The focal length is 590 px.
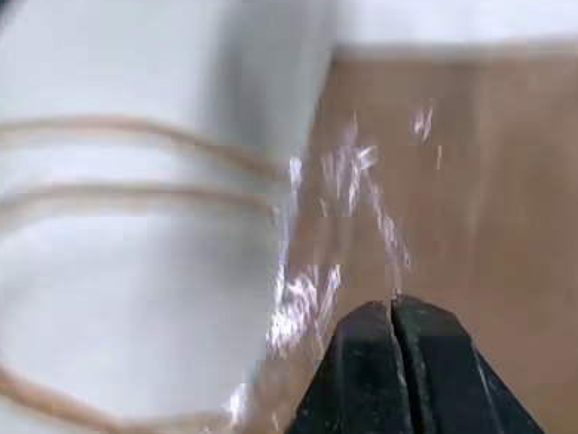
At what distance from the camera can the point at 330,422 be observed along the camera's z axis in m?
0.07

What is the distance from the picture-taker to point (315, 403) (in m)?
0.07

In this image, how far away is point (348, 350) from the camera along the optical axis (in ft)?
0.24

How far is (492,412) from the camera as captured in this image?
6.2cm

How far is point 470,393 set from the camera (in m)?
0.06

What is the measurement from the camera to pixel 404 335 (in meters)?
0.07

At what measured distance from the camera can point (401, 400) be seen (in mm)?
65
